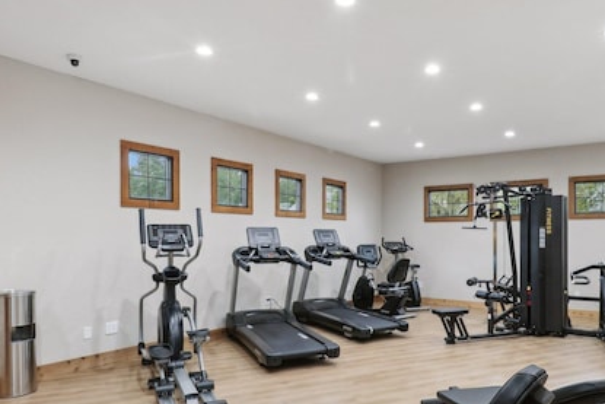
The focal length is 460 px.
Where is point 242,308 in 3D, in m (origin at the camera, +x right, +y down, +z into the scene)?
(-0.84, 1.54, 6.54)

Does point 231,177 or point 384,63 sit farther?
point 231,177

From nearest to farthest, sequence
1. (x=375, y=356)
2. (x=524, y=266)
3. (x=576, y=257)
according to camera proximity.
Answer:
(x=375, y=356) < (x=524, y=266) < (x=576, y=257)

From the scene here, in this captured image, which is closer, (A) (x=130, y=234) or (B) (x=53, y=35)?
(B) (x=53, y=35)

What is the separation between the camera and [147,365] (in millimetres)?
4680

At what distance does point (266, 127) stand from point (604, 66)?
4348mm

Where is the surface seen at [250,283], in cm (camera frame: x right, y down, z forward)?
(-75, 120, 666)

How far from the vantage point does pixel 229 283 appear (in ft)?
20.8

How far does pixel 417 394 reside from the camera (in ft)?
12.3

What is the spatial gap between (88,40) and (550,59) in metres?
4.07

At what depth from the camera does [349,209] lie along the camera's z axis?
29.3ft

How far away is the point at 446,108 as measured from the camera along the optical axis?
5820 millimetres

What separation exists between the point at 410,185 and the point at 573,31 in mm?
5998

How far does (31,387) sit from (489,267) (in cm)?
726

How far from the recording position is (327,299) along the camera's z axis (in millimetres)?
7440

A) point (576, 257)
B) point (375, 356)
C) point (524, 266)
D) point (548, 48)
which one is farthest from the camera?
point (576, 257)

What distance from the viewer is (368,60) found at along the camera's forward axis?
4.39 m

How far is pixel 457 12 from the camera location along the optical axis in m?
3.41

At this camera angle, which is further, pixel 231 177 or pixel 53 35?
pixel 231 177

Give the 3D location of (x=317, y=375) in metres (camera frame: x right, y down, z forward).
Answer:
(0.15, 1.73, 4.41)

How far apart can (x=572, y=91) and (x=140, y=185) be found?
5.03m

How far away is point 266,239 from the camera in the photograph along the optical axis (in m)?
6.12

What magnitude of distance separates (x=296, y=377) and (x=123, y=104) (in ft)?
11.7
